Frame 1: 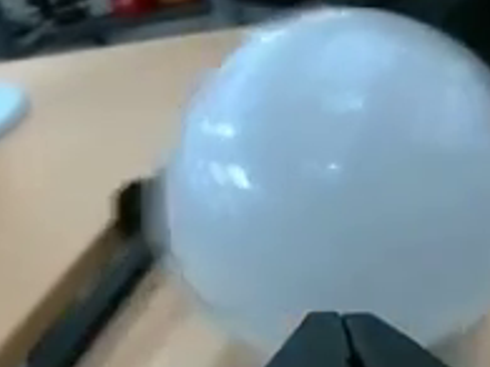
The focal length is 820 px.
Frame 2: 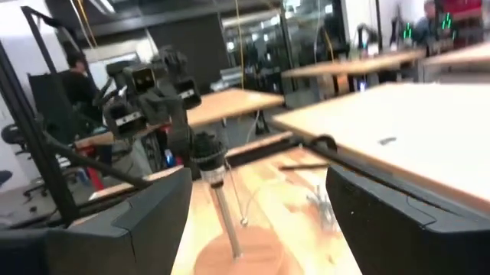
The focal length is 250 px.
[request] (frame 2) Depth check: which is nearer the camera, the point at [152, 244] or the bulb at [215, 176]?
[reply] The point at [152, 244].
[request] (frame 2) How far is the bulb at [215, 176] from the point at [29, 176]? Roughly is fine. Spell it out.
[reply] Four hundred twenty-one centimetres.
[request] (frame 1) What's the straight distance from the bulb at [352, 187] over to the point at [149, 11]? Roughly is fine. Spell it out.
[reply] Two hundred eighty-eight centimetres.
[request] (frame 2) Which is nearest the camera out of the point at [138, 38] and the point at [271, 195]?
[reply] The point at [271, 195].
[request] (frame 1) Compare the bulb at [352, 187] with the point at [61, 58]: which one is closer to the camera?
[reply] The bulb at [352, 187].
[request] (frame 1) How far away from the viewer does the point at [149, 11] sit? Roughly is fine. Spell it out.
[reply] Two hundred ninety-one centimetres.
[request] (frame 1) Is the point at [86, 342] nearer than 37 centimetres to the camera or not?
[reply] No.
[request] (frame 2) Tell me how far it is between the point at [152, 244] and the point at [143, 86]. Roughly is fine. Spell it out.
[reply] Forty-five centimetres.
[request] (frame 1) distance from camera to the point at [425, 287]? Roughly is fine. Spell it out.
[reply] Twelve centimetres.
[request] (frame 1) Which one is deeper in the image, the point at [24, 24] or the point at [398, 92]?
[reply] The point at [24, 24].
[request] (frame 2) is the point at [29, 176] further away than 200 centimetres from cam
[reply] Yes.
